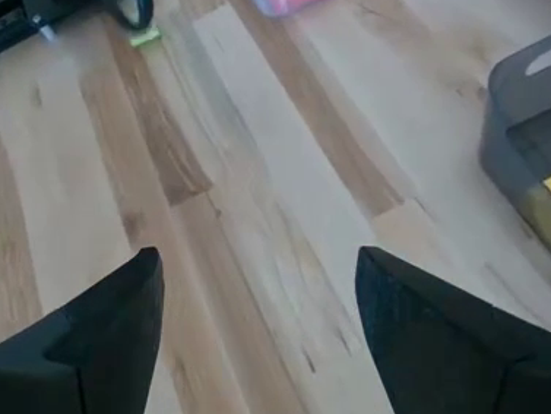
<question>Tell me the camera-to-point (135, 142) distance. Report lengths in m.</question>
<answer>Around 0.423 metres.</answer>
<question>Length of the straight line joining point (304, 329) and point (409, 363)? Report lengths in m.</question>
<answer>That's roughly 0.255 metres.</answer>
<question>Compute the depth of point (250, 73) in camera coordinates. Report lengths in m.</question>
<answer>0.431 metres from the camera.</answer>
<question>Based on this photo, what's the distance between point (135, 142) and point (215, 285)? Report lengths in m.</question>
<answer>Somewhere around 0.160 metres.</answer>
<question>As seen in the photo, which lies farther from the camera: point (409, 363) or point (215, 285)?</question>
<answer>Farther: point (215, 285)</answer>
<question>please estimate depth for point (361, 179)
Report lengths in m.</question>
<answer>Around 0.372 metres.</answer>
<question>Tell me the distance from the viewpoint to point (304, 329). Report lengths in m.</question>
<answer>Somewhere near 0.334 metres.</answer>
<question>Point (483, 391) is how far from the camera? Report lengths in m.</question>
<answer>Somewhere near 0.067 metres.</answer>
